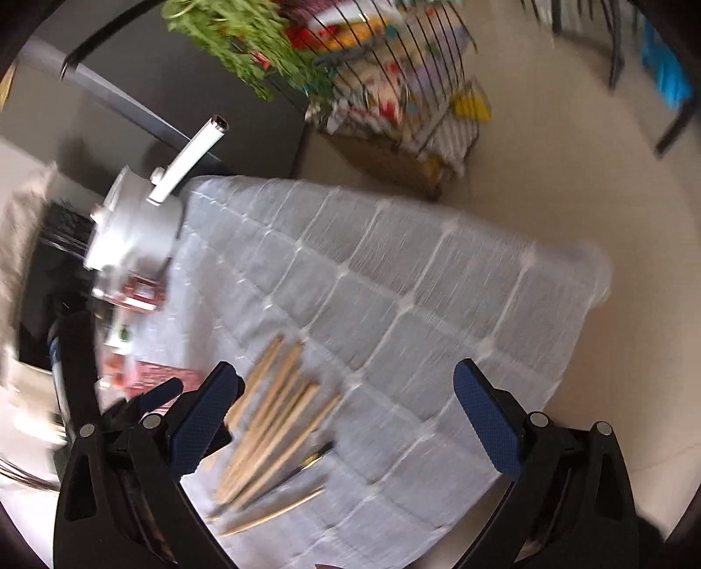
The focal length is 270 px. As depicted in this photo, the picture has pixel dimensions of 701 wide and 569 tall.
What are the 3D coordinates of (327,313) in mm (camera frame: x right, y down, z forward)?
(-17, 22, 250)

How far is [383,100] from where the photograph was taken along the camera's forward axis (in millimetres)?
318

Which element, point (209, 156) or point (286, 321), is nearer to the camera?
point (286, 321)

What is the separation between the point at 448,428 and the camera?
0.547ft

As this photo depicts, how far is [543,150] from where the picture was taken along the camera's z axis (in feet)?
1.555

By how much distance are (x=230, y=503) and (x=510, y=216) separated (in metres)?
0.706

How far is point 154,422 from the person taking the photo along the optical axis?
0.060m

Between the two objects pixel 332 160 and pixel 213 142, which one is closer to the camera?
pixel 213 142

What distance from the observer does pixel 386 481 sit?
6.85 inches

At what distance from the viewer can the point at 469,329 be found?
180 mm

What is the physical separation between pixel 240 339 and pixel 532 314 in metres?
0.303

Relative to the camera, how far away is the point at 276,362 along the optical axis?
26.7cm

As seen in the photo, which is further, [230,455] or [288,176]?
[288,176]

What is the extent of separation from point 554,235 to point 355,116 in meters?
0.457

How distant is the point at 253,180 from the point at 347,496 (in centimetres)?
44.9

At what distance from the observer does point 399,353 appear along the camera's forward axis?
0.202m

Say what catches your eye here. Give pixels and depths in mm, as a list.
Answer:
- long handle [188, 161]: 382 mm
- cloth [416, 285]: 211 mm

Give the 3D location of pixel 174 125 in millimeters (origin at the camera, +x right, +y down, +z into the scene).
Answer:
(-389, -372, 437)
